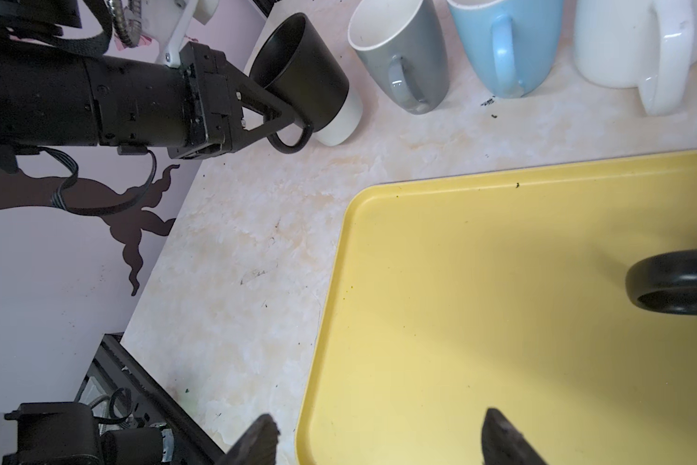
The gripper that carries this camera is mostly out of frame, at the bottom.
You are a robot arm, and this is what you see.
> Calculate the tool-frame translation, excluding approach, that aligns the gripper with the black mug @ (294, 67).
8.3 cm left, then 10.1 cm up
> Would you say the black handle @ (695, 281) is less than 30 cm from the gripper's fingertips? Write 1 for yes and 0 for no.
1
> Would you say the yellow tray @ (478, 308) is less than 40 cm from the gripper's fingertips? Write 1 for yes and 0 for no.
1
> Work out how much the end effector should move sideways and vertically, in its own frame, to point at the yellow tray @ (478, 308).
8.0 cm right, then 6.5 cm down
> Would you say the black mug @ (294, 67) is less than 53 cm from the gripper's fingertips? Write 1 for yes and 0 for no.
1
